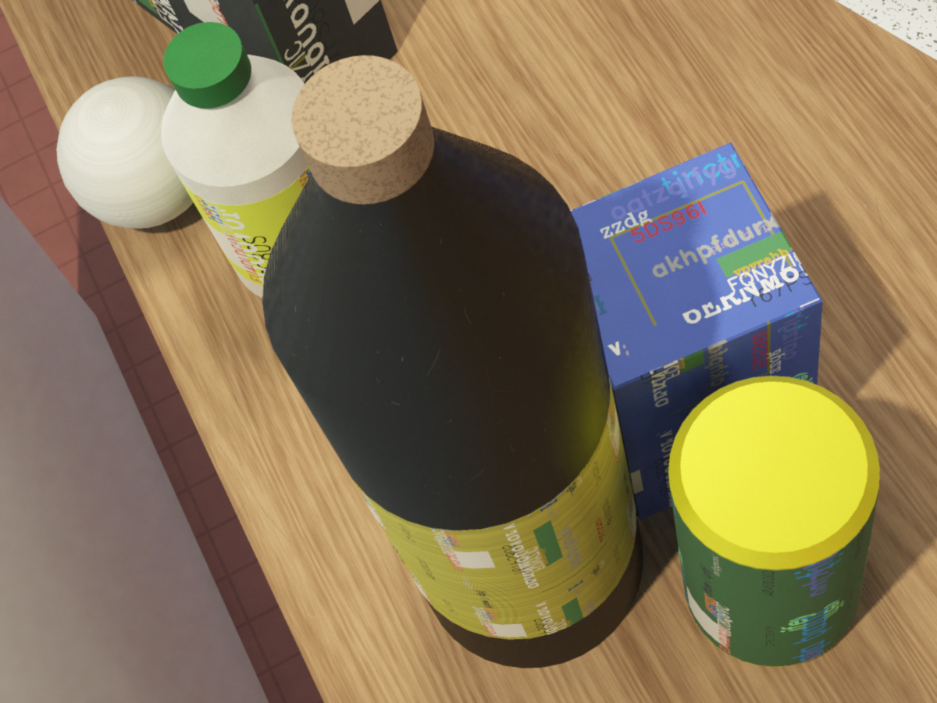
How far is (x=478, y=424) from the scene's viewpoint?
0.420m

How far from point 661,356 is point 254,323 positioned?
0.236 meters

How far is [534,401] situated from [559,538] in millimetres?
97

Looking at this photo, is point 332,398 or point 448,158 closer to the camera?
point 448,158

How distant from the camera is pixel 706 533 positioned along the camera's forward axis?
50.8 cm

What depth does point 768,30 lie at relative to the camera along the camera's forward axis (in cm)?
73.2

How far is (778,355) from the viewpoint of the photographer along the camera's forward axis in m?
0.556

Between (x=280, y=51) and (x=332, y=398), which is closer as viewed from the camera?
(x=332, y=398)

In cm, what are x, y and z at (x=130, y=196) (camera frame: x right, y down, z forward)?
(-14.5, -6.6, 69.3)

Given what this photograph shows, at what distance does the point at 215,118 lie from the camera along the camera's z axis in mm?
609

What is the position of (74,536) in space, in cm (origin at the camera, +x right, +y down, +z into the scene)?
(-24.2, 11.4, 99.8)

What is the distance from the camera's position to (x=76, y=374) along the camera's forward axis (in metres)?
1.319

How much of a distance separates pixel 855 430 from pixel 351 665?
22.8 cm

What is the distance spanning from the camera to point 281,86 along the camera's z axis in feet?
2.047

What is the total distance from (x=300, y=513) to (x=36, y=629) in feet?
0.697

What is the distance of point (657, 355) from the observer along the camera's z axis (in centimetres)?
53.3

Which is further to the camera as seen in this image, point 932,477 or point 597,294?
point 932,477
